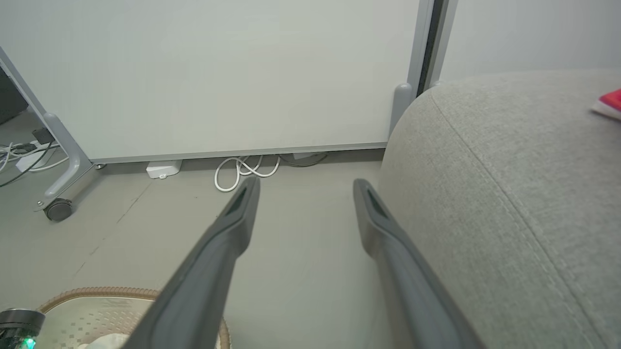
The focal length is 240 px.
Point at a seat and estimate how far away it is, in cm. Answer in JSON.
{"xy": [509, 170], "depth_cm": 16.0}
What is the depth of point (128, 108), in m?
0.616
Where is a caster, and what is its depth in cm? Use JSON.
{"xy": [58, 209], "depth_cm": 62.6}
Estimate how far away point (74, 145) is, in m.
0.689
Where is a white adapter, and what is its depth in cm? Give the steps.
Location: (163, 169)
Endpoints: (146, 170), (179, 168)
Size in pixels = √((179 − 146)² + (170 − 168)²) = 33 px
True size ≈ 9.9 cm
Depth = focal length × true size / size in pixels = 240 × 9.9 / 33 = 72.0 cm
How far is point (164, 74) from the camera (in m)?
0.557
